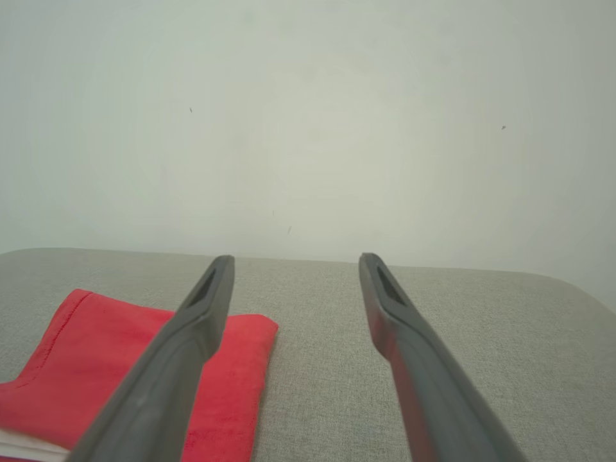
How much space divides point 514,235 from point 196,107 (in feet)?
2.134

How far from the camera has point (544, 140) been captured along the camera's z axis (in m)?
0.524

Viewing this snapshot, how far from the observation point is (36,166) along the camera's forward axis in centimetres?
75.3

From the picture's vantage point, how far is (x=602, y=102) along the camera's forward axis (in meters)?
0.491

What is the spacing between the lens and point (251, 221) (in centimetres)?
67.7

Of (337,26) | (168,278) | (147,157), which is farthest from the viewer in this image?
(147,157)

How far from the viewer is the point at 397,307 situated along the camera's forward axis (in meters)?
0.086

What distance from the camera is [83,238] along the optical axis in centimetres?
78.7

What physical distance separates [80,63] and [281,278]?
62.7 cm

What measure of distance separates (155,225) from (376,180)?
50.5 cm

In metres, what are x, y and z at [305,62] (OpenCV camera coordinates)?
(-0.004, -0.292, 0.569)

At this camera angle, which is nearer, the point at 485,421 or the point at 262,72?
the point at 485,421

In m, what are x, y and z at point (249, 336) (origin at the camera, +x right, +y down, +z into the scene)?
(-0.054, 0.098, 0.288)

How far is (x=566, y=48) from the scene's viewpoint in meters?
0.485

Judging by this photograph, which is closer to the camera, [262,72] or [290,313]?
[290,313]

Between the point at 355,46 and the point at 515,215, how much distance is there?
0.406m

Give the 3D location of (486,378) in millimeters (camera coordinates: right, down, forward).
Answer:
(158, 131, 267)

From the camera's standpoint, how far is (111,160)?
704mm

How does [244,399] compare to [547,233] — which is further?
[547,233]

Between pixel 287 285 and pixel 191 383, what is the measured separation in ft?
1.171

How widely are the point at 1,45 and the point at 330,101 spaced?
0.735m

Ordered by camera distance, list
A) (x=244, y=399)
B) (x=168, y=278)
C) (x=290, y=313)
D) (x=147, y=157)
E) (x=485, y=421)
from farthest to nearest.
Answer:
1. (x=147, y=157)
2. (x=168, y=278)
3. (x=290, y=313)
4. (x=244, y=399)
5. (x=485, y=421)

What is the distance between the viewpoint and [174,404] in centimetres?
6.2
